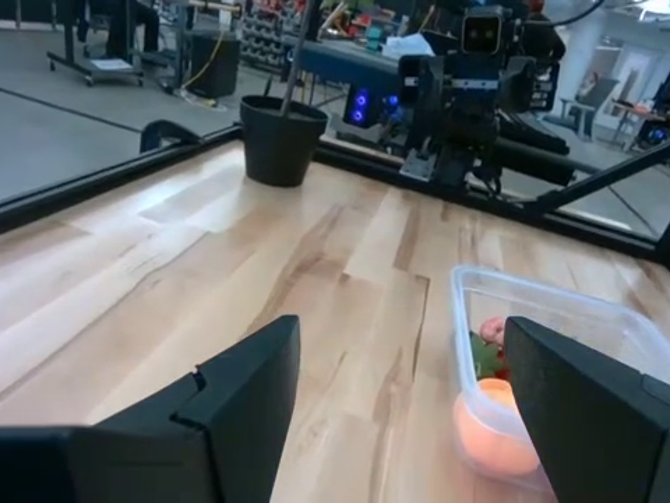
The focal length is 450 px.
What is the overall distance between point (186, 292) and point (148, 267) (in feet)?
0.138

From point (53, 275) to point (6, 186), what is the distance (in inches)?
73.25

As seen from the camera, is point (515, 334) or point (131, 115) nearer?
point (515, 334)

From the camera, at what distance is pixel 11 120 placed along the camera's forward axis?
7.758 ft

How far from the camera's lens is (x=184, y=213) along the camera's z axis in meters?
0.435

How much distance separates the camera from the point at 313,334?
12.69 inches

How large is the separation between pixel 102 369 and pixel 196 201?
0.226 metres

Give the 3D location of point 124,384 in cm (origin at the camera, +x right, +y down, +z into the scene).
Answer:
(-11.6, 7.4, 25.6)

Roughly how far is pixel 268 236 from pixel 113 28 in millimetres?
3612

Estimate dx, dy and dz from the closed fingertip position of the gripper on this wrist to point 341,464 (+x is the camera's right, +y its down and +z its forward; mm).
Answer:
(-13, 93, 130)

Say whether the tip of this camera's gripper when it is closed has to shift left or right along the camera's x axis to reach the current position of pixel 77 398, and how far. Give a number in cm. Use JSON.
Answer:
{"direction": "left", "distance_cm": 15.2}

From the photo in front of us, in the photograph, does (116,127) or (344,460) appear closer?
(344,460)

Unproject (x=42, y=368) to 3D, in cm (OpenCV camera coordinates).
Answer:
(-16.0, 6.4, 25.6)

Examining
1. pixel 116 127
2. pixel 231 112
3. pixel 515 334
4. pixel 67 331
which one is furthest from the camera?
pixel 231 112

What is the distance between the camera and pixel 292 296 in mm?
355

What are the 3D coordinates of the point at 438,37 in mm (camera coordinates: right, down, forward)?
(124, -254, 530)

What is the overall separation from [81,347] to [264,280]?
13.5cm

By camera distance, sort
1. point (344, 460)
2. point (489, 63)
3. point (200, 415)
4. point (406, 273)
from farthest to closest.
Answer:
1. point (489, 63)
2. point (406, 273)
3. point (344, 460)
4. point (200, 415)

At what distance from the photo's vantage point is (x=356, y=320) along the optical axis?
344 mm

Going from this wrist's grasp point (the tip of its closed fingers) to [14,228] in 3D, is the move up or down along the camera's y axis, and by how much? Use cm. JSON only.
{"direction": "up", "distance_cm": 3.8}

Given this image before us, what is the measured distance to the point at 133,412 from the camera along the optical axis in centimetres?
6.3

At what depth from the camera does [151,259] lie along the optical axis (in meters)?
0.361

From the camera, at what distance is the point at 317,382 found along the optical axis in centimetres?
28.4

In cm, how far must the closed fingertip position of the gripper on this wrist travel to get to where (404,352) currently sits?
22.3

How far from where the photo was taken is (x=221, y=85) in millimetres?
3470

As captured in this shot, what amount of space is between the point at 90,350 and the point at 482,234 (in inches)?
16.63

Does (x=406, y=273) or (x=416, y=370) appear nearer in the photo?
(x=416, y=370)
